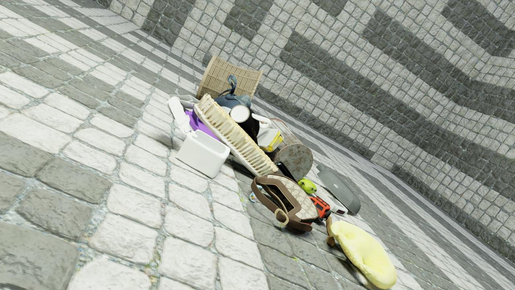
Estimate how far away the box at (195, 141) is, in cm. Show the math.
Edges: (167, 101), (225, 160)
True size across the line of sight ≈ 17.9 cm
Size in the image = √((225 − 167)² + (160 − 101)²) = 83 px
Focal length ≈ 370 px
Distance = focal length × true size / size in the image = 370 × 17.9 / 83 = 79.8 cm
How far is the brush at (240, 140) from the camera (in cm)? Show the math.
Edges: (199, 99), (270, 174)
True size across the line of sight ≈ 25.0 cm
Size in the image = √((270 − 199)² + (174 − 99)²) = 103 px
Distance = focal length × true size / size in the image = 370 × 25.0 / 103 = 89.8 cm
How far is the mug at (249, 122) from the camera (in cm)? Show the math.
Edges: (229, 113), (257, 139)
True size across the line of sight ≈ 10.3 cm
Size in the image = √((257 − 229)² + (139 − 113)²) = 38 px
Distance = focal length × true size / size in the image = 370 × 10.3 / 38 = 100.3 cm
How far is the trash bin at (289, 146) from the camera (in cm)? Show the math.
Edges: (269, 118), (312, 163)
True size across the line of sight ≈ 18.7 cm
Size in the image = √((312 − 269)² + (163 − 118)²) = 62 px
Distance = focal length × true size / size in the image = 370 × 18.7 / 62 = 111.6 cm
